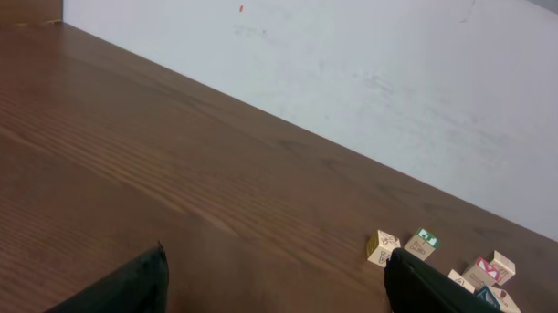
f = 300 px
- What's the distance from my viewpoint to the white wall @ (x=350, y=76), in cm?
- approximately 56.0 centimetres
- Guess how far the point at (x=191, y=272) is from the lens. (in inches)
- approximately 10.4 inches
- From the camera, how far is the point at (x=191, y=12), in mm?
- approximately 562 millimetres
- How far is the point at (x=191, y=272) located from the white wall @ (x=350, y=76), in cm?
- approximately 44.5 centimetres
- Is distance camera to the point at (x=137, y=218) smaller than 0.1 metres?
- no
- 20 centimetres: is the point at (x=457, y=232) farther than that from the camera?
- yes
